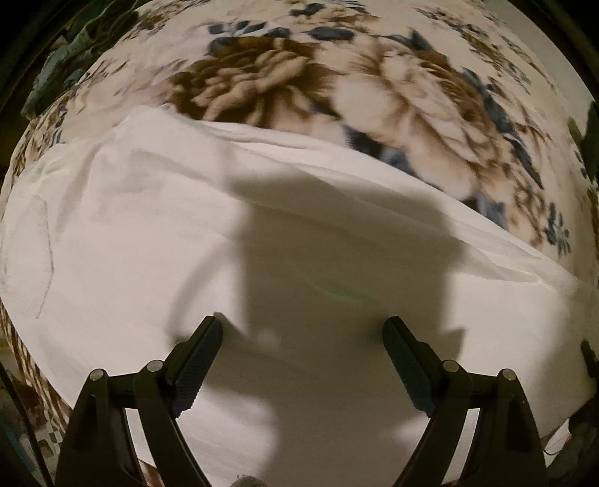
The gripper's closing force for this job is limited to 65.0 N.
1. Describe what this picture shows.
A black two-fingered gripper is above a piece of white fabric lying on a cream blanket with brown and blue flowers, and a shadow falls across the fabric.
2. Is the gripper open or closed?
It is open.
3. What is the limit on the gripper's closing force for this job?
The closing force is limited to 65.0 N.
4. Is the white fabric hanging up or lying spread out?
The white fabric is lying spread out, with some wrinkles.
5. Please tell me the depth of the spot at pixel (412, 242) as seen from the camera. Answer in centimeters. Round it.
The range from the camera to the spot at pixel (412, 242) is 11 cm.
